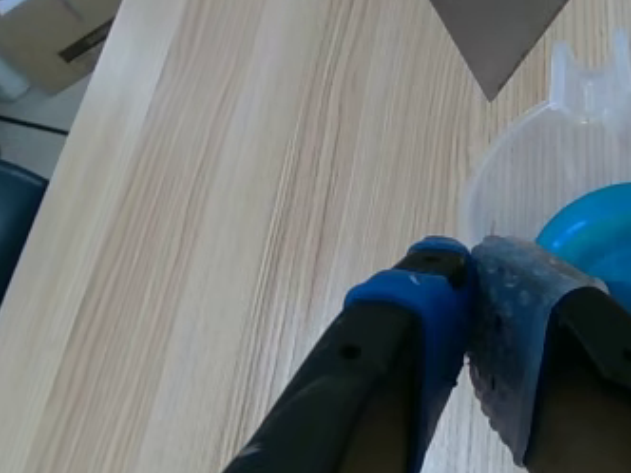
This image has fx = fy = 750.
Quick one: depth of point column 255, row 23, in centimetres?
52.7cm
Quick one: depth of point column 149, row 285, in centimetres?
44.2cm
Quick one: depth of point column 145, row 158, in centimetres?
50.9cm
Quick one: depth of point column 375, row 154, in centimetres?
40.8cm
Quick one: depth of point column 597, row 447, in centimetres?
8.7cm
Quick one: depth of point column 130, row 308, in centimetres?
43.9cm
